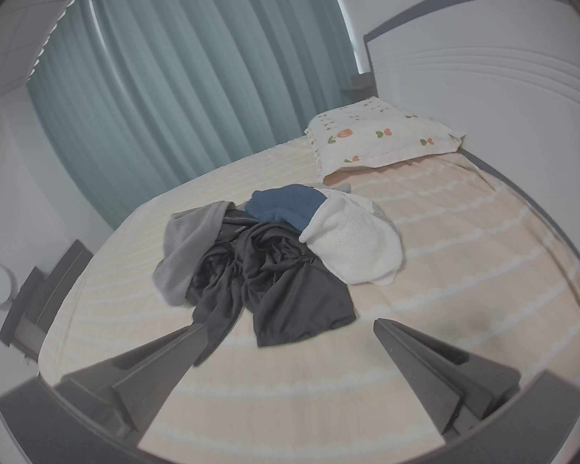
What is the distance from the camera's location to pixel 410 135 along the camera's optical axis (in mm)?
419

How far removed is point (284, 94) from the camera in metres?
1.096

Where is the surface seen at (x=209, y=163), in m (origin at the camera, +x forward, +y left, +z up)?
(1.437, 0.690, 0.588)

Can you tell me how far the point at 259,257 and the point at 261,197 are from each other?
0.128m

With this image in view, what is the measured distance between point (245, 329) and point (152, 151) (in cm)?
180.5

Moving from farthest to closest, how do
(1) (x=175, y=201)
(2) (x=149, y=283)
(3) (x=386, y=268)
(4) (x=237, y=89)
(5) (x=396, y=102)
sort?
(4) (x=237, y=89) → (1) (x=175, y=201) → (5) (x=396, y=102) → (2) (x=149, y=283) → (3) (x=386, y=268)

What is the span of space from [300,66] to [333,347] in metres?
1.482

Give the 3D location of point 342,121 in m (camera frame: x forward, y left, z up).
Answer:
(0.634, -0.205, 0.428)

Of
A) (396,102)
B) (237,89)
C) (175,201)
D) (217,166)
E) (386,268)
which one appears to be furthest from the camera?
(217,166)

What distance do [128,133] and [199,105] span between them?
2.604 feet

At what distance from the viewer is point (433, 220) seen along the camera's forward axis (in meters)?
0.292

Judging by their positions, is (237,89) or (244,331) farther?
(237,89)

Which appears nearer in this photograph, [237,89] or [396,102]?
[396,102]

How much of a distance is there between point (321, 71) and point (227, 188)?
108.0 centimetres

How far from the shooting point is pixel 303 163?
2.189ft

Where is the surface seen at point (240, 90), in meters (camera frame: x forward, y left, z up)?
(1.066, 0.345, 0.996)

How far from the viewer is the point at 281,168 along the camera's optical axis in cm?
70.9

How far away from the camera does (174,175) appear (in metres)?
1.493

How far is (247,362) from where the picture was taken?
0.735ft

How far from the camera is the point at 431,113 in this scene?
43.9 cm

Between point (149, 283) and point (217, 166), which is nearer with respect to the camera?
point (149, 283)

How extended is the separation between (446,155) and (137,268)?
1.049m

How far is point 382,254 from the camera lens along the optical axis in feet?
0.776
